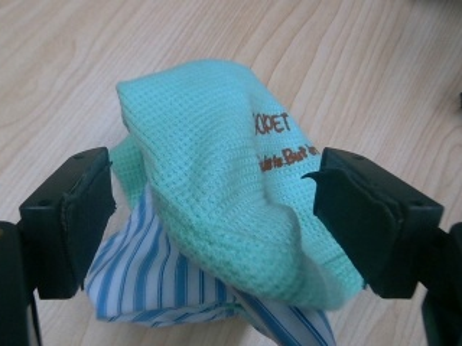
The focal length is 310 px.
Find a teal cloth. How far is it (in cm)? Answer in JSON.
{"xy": [220, 152], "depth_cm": 9.9}
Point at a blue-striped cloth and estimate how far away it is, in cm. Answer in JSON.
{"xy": [150, 290], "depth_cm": 12.2}
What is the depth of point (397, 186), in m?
0.075
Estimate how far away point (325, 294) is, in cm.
8.9
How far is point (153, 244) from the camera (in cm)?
13.7
